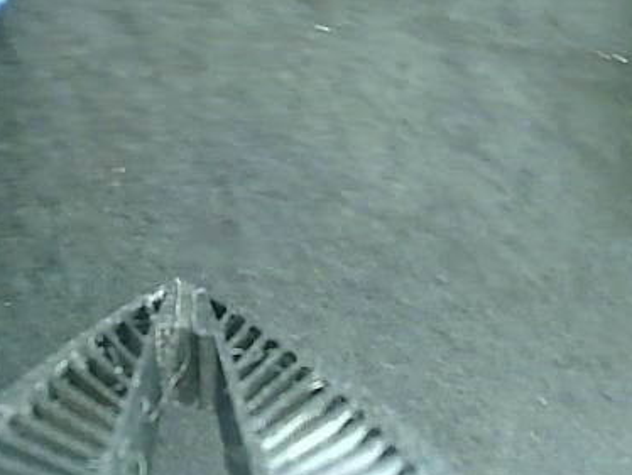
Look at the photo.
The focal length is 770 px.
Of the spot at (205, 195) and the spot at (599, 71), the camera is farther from the spot at (599, 71).
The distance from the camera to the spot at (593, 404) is 16.4 centimeters.
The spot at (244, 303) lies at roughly 15.2 centimeters from the camera.
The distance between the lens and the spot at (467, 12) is 17.7 centimeters.
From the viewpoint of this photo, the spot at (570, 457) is 16.1 centimeters away.
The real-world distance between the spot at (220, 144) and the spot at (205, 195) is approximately 1.1 centimeters.
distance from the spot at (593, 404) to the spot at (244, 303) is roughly 7.3 centimeters
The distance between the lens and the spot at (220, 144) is 15.7 centimeters.
